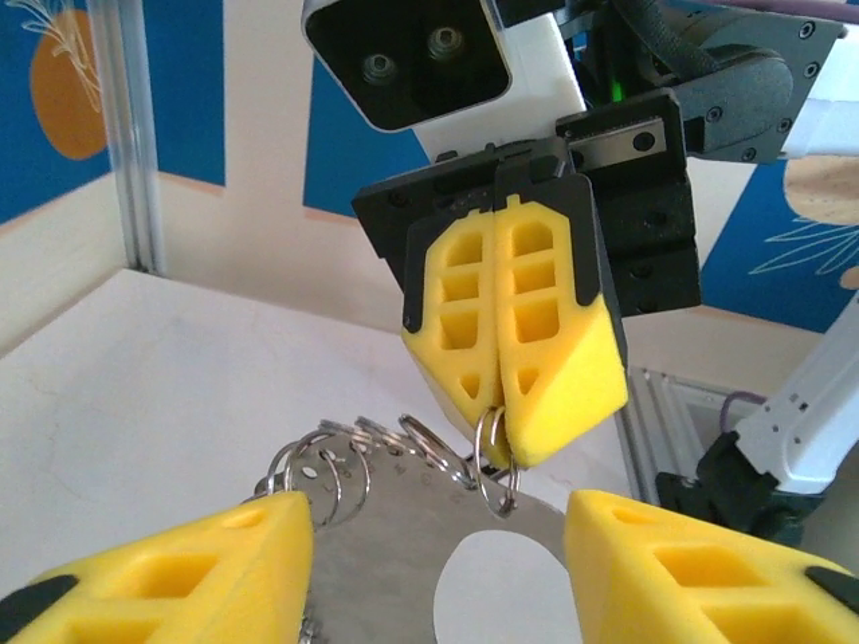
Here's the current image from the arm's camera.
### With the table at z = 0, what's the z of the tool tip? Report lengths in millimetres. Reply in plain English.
The tips are 351 mm up.

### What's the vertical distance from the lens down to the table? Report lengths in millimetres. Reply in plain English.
The camera is at 431 mm.

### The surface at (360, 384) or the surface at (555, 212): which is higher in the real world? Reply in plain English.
The surface at (555, 212) is higher.

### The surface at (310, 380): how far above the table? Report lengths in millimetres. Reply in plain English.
It's 0 mm up.

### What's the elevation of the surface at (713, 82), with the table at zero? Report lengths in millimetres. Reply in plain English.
It's 415 mm up.

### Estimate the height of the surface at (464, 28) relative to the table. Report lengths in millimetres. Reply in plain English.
It's 420 mm up.

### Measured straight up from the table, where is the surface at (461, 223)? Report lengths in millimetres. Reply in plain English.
Its height is 374 mm.

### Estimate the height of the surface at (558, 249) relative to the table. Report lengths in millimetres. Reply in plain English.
It's 380 mm up.

